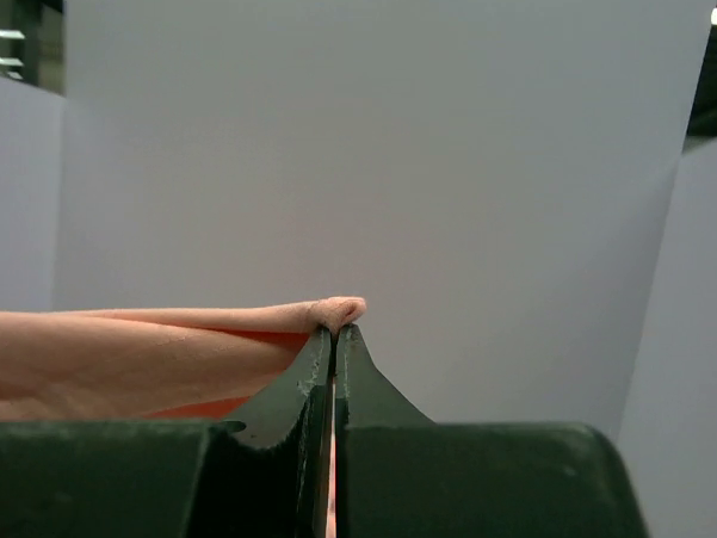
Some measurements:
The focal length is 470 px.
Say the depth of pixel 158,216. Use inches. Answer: I'd estimate 38.1 in.
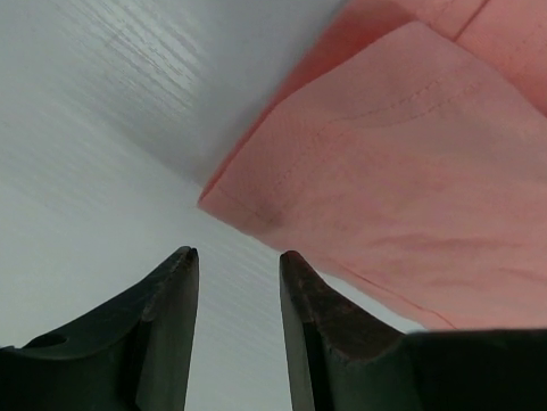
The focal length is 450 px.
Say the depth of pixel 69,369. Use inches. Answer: I'd estimate 2.0 in.
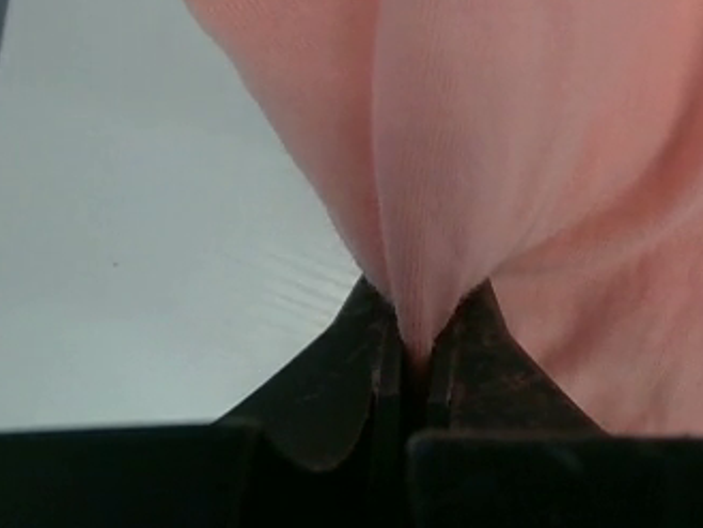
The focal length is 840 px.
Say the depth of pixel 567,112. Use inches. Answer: I'd estimate 5.3 in.
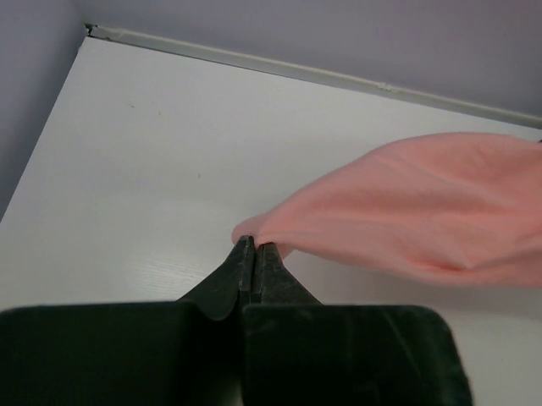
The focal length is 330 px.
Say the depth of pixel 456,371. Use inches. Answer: I'd estimate 1.2 in.
